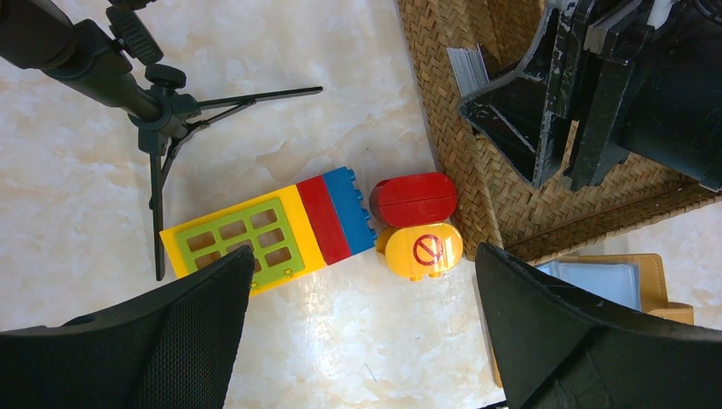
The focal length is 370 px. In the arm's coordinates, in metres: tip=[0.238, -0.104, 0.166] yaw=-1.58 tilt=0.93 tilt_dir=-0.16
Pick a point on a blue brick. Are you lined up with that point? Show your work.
Blue brick: at (346, 198)
Spot straight below the gripper: (333, 238)
Error right in the picture: about 0.009 m
Error up in the picture: about 0.029 m
Picture right, in the arm's axes = (cos(yaw), sin(yaw)) = (cos(-1.58), sin(-1.58)) = (-0.009, -1.000)
Picture up, in the arm's axes = (-sin(yaw), cos(yaw)) = (1.000, -0.009)
Move = error right * picture right + error up * picture up = 0.009 * (-0.009, -1.000) + 0.029 * (1.000, -0.009) = (0.029, -0.009) m
Target = tip + move = (0.238, -0.104) + (0.029, -0.009) = (0.267, -0.113) m
Length of the move = sqrt(0.029^2 + (-0.009)^2) = 0.030 m
Lined up (within 0.02 m)? 0.030 >= 0.02, so no
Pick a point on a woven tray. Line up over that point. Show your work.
Woven tray: at (545, 221)
Spot straight below the gripper: (333, 238)
Error right in the picture: about 0.198 m
Error up in the picture: about 0.013 m
Picture right, in the arm's axes = (cos(yaw), sin(yaw)) = (cos(-1.58), sin(-1.58)) = (-0.009, -1.000)
Picture up, in the arm's axes = (-sin(yaw), cos(yaw)) = (1.000, -0.009)
Move = error right * picture right + error up * picture up = 0.198 * (-0.009, -1.000) + 0.013 * (1.000, -0.009) = (0.011, -0.198) m
Target = tip + move = (0.238, -0.104) + (0.011, -0.198) = (0.249, -0.302) m
Length of the move = sqrt(0.011^2 + (-0.198)^2) = 0.198 m
Lined up before the move (within 0.02 m)? 0.198 >= 0.02, so no
